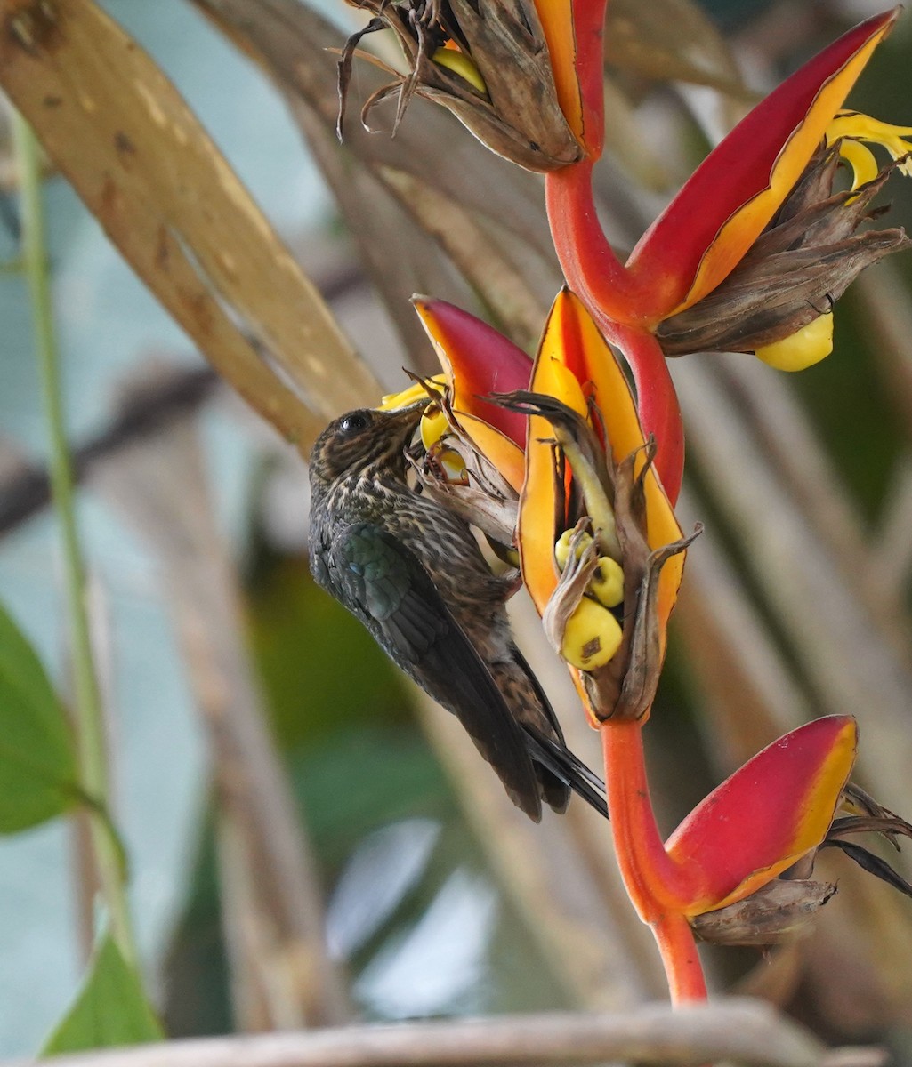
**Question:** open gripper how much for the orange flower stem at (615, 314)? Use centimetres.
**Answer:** 1.0 centimeters.

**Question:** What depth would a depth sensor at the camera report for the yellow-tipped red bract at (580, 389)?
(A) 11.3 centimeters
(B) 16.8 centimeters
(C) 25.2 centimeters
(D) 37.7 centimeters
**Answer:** D

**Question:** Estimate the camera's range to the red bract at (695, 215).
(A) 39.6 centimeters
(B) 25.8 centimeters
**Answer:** A

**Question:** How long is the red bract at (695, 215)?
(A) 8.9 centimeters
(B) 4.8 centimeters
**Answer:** A

